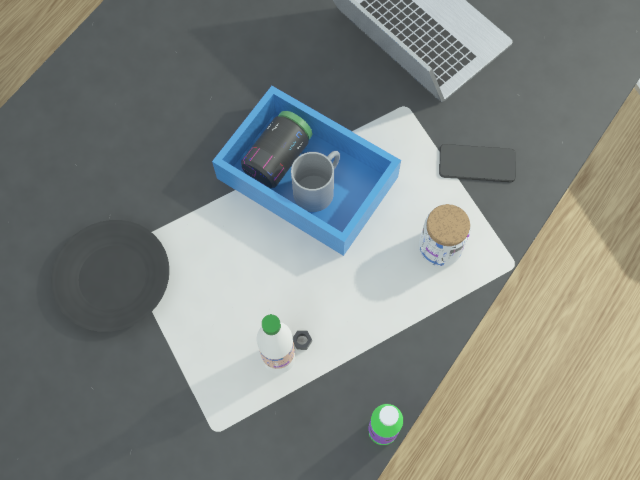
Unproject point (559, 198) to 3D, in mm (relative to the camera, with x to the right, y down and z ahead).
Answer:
(471, -82, 1627)

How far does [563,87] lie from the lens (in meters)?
1.72

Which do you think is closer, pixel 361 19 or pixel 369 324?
pixel 369 324

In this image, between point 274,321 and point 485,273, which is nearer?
point 274,321

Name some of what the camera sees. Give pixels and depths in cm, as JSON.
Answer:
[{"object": "jar", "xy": [444, 235], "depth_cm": 147.3}, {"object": "laptop", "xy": [431, 37], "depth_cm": 175.2}]

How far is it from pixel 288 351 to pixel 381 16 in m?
0.79

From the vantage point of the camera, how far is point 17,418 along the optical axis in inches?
58.27

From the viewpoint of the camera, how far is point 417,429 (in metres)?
2.31

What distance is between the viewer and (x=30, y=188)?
1.65 m

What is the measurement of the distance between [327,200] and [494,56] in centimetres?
48.7

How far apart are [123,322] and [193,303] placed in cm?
13.2

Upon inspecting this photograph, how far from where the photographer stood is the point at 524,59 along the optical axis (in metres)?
1.74

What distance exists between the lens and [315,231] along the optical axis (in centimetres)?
156.4

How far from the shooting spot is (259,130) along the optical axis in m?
1.67

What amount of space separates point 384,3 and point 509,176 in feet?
1.56

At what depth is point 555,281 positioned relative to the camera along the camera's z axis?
8.093 feet

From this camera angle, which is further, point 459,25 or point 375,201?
point 459,25

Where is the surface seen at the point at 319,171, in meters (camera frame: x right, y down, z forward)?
(-0.001, -0.134, 1.619)
